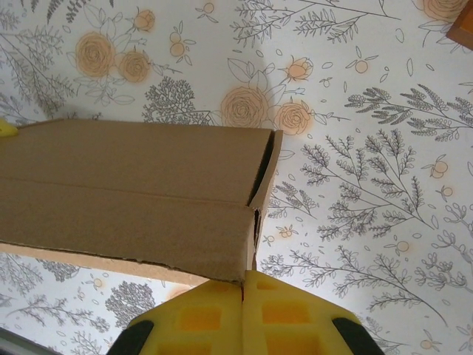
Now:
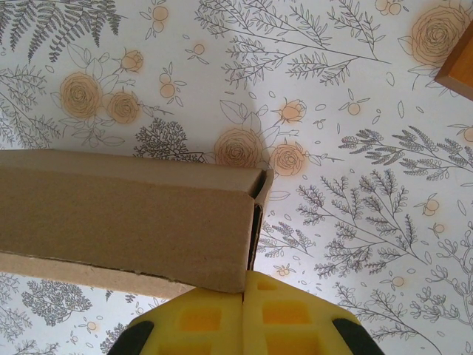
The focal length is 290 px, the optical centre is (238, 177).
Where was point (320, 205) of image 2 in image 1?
[324, 166]
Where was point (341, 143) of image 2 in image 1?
[348, 101]
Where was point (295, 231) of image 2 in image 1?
[299, 191]
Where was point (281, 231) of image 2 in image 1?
[284, 191]
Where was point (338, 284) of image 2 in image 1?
[341, 247]
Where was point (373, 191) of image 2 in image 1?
[379, 151]
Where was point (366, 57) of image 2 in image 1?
[376, 13]
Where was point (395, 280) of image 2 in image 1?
[399, 245]
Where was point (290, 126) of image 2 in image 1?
[296, 85]
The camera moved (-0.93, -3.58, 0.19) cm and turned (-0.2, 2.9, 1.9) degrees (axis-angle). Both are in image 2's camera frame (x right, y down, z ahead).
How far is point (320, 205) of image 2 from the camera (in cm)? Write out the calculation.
Same point in image 1: (324, 166)
Lens distortion: small
With the camera's turn undone = (324, 166) rotated by (0.2, -2.9, -1.9) degrees = (308, 163)
Parallax in y = 163 - 205 = -42 px
Pixels from centre = 163 - 177 = -14 px
Depth = (focal length * move down - pixels from centre * move ahead) / parallax = (290 * (-3.58) - (-14) * 0.19) / (-42) = (-1038.2 - (-2.66)) / (-42) = -1035.54 / (-42) = 24.7 cm
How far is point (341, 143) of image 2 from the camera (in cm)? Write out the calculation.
Same point in image 1: (348, 101)
Lens distortion: small
With the camera's turn undone = (348, 101) rotated by (0.2, -2.9, -1.9) degrees = (329, 98)
Parallax in y = 98 - 143 = -45 px
Pixels from centre = 98 - 177 = -79 px
Depth = (focal length * move down - pixels from centre * move ahead) / parallax = (290 * (-3.58) - (-79) * 0.19) / (-45) = (-1038.2 - (-15.01)) / (-45) = -1023.19 / (-45) = 22.7 cm
